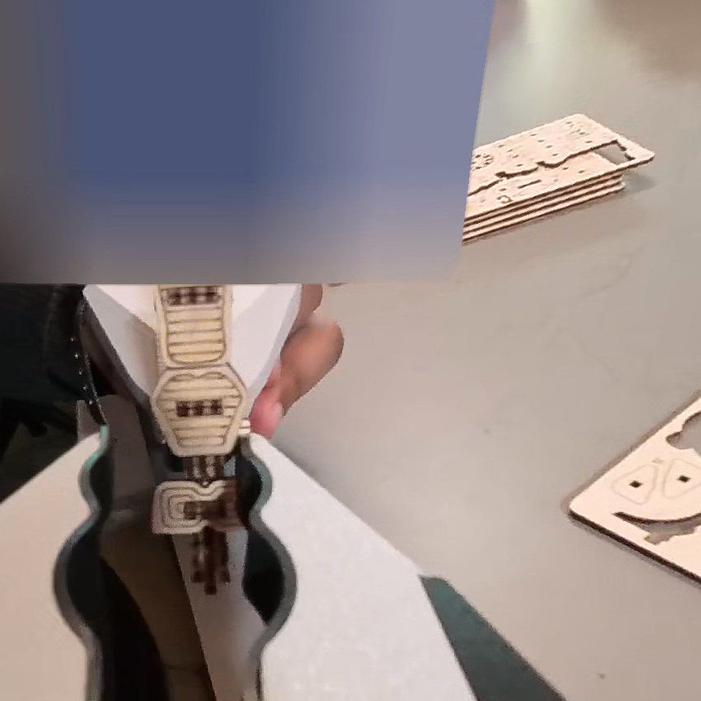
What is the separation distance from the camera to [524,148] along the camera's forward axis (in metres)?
0.505

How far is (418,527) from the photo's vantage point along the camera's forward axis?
0.865 feet

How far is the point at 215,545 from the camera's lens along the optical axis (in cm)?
15.1

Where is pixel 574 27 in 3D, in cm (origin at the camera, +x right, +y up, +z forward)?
(17.4, 26.1, 72.4)

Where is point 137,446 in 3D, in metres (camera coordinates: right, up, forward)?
(-0.108, -0.049, 0.323)

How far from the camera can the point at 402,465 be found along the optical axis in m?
0.293

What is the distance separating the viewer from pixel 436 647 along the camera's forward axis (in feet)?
0.265

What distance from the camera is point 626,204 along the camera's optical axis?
1.451ft

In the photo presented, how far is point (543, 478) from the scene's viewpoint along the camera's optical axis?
0.277 meters

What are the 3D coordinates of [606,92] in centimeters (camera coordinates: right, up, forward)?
(16.5, 16.7, 58.5)

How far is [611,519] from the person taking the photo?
0.252m

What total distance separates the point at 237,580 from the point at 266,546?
0.167 m

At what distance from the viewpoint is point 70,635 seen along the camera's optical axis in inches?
2.78
